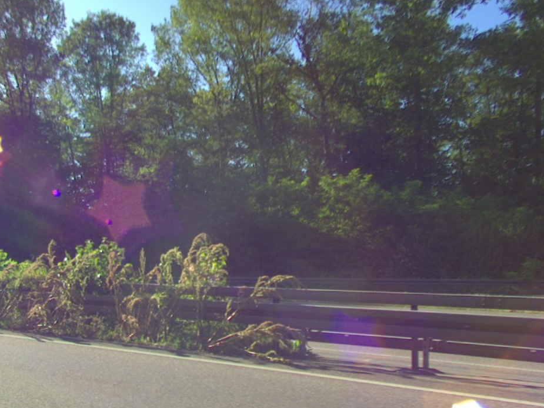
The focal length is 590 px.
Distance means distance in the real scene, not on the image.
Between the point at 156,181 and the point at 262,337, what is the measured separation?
102ft

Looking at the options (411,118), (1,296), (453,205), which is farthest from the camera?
(411,118)

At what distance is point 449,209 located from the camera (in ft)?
133

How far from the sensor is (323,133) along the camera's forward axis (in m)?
59.4

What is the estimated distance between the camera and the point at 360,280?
34.0m

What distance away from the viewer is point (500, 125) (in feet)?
137

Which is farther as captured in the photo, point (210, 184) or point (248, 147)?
point (248, 147)

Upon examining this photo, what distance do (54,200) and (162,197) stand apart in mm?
15535

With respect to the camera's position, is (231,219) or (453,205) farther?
(453,205)

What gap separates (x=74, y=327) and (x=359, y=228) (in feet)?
92.1

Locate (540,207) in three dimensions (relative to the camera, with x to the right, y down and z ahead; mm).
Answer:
(17777, 328, 43994)

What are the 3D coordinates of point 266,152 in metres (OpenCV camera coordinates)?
(-0.59, -4.21, 50.80)

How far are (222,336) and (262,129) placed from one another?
4230 cm

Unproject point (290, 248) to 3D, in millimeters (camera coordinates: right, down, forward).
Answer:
(1027, 2650, 36730)

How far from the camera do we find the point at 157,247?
129 feet

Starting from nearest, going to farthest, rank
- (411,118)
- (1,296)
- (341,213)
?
(1,296), (341,213), (411,118)

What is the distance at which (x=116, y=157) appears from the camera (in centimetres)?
6587

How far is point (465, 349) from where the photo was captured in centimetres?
927

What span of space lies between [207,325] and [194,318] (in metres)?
0.89

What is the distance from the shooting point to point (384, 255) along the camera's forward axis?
36683 millimetres

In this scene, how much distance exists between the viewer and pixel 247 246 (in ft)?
124

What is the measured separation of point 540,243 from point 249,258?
1595cm

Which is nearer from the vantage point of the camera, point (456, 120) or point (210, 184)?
point (210, 184)
